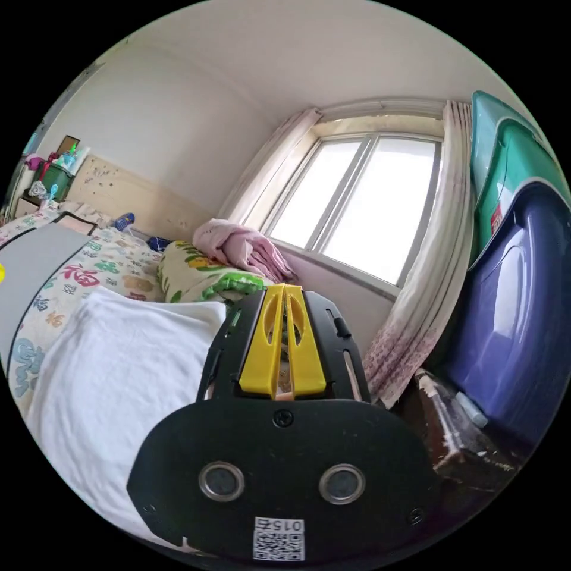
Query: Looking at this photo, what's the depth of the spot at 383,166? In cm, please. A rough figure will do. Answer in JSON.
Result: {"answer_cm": 144}
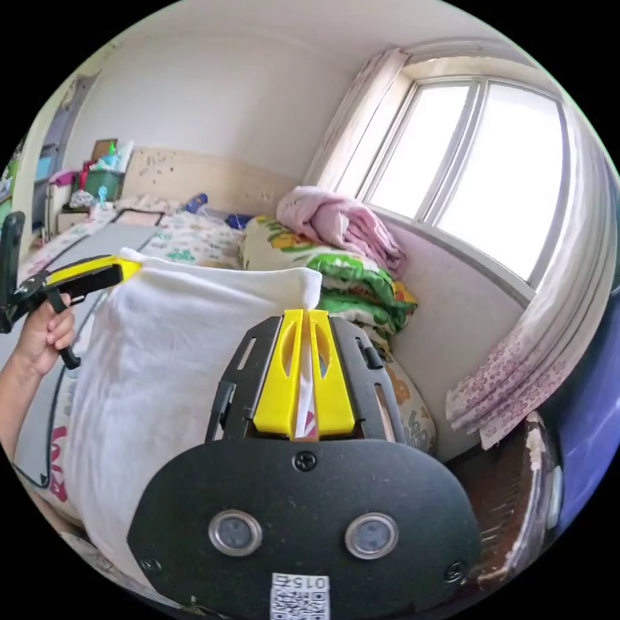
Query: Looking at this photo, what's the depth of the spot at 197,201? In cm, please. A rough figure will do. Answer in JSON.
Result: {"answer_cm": 180}
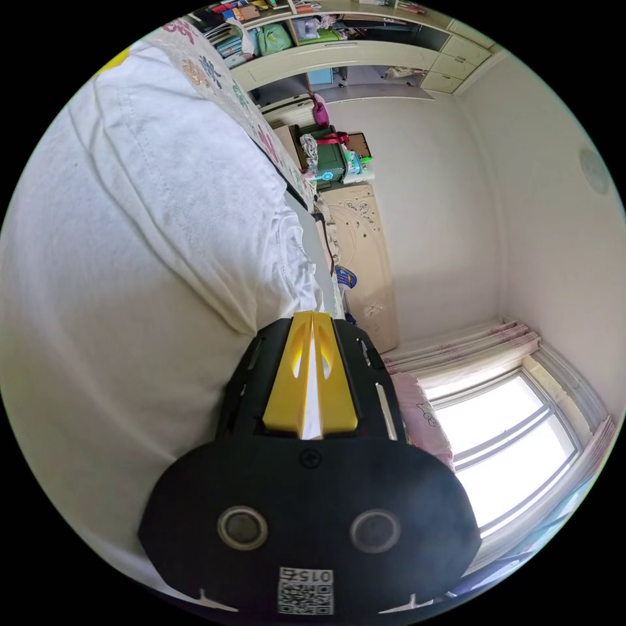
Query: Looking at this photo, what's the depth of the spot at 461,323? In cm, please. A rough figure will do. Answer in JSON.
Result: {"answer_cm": 239}
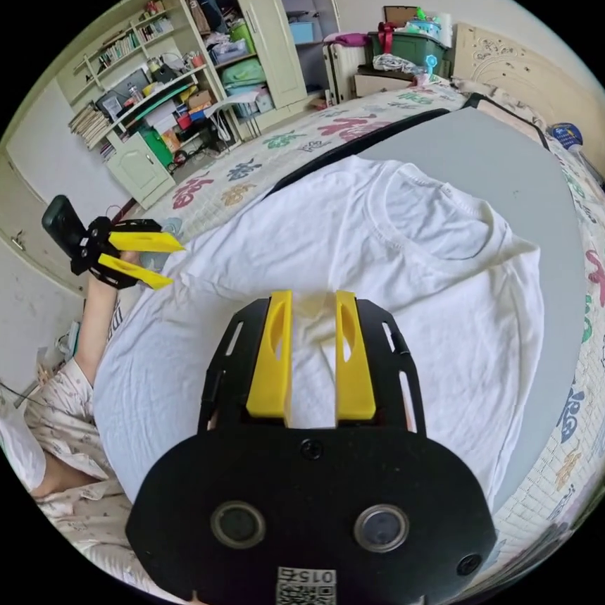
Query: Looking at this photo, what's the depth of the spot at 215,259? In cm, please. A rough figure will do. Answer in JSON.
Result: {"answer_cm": 25}
